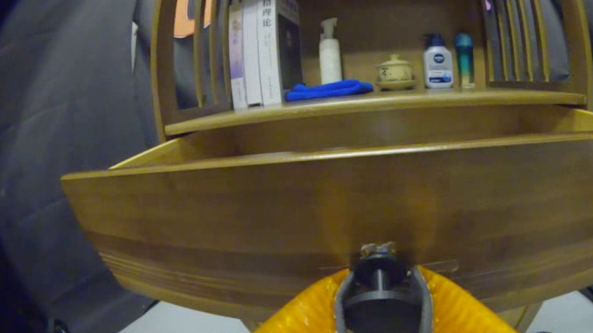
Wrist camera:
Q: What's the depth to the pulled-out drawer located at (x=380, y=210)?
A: 143 mm.
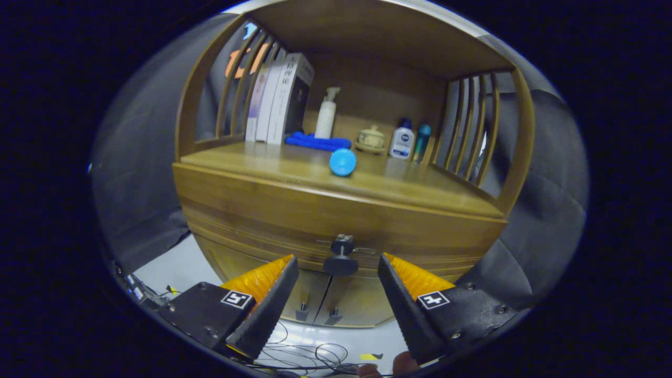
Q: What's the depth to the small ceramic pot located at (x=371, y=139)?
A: 434 mm.
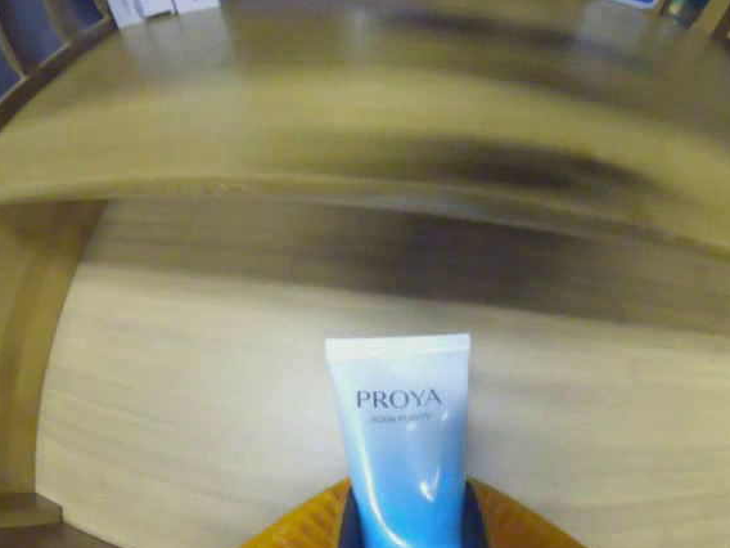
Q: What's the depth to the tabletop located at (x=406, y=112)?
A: 137 mm.
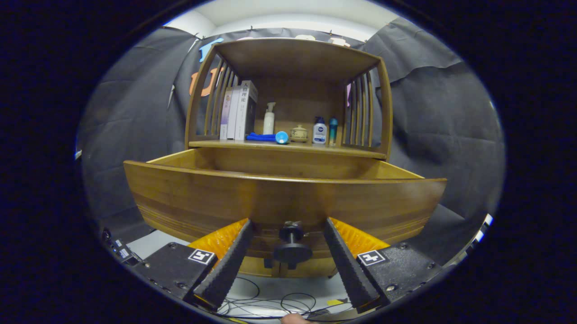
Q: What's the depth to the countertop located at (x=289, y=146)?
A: 332 mm.
